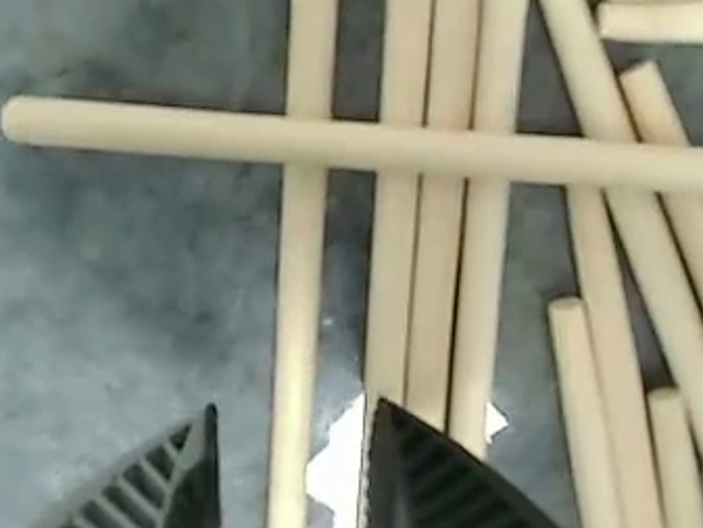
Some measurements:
how far away is pixel 74,426 from the camera in this shot 0.139 metres
So how far away from us is the single chopstick @ 301,199 in this picture? 0.126 metres
Please compute the straight-line distance between pixel 274,17 and the single chopstick @ 301,199. 0.024 metres
Kindly provide the distance between pixel 82,462 and pixel 547,63. 0.088 metres
distance camera pixel 347,422 0.138 metres
